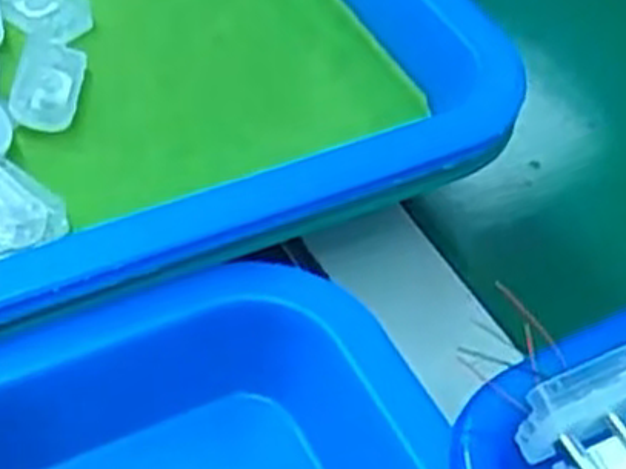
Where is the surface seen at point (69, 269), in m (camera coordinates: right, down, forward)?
(-0.061, 0.009, 0.268)

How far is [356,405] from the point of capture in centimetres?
29.0

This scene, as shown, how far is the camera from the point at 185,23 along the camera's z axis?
0.376 meters

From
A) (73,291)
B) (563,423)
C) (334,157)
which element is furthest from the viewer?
(334,157)

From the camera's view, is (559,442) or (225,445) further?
(225,445)

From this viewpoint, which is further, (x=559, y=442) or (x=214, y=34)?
(x=214, y=34)

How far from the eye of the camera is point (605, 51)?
1182 mm

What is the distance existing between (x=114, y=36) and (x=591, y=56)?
2.941 feet

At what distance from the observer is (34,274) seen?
267 mm

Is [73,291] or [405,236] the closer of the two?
[73,291]

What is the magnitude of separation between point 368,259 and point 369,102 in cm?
6.9

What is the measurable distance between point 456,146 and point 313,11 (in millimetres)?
101

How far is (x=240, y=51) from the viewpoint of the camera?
1.213ft

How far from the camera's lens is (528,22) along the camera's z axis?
119.1 cm

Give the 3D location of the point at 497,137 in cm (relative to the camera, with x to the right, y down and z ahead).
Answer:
(5.2, -2.8, 31.1)

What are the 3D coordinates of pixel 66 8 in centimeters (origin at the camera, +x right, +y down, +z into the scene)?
(-8.6, -7.9, 36.7)

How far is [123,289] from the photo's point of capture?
0.279 m

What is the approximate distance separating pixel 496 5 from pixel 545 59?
0.079 metres

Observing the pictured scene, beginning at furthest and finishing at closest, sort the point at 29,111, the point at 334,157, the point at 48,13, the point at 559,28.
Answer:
the point at 559,28, the point at 48,13, the point at 29,111, the point at 334,157

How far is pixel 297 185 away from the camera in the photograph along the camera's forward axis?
0.956 ft

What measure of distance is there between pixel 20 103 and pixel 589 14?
927mm

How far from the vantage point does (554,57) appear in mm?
1189

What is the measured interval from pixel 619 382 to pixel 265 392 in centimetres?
9.2
